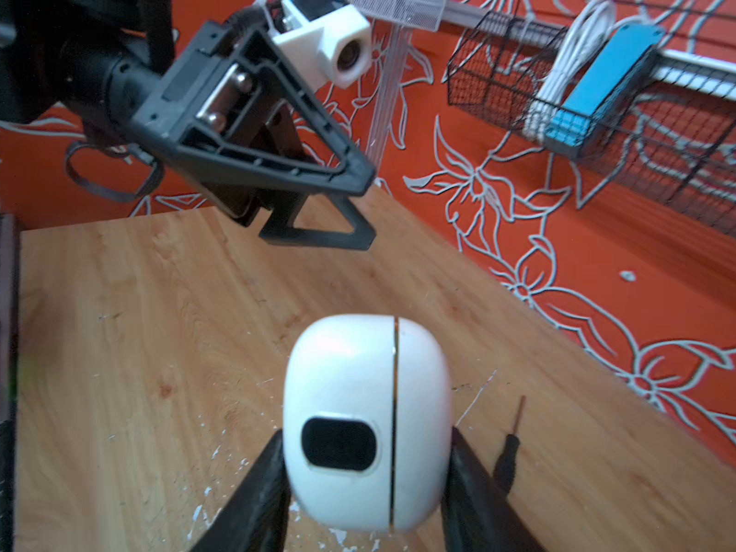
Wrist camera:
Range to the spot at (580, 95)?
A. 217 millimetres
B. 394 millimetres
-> B. 394 millimetres
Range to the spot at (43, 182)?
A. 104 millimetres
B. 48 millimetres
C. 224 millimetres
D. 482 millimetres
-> D. 482 millimetres
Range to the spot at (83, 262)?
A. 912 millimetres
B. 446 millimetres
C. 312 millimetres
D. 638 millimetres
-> B. 446 millimetres
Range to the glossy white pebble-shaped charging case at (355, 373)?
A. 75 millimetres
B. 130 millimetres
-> A. 75 millimetres
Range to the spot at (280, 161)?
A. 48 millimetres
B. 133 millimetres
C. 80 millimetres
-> B. 133 millimetres
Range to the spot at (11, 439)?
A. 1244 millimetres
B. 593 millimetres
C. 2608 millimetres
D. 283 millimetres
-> D. 283 millimetres
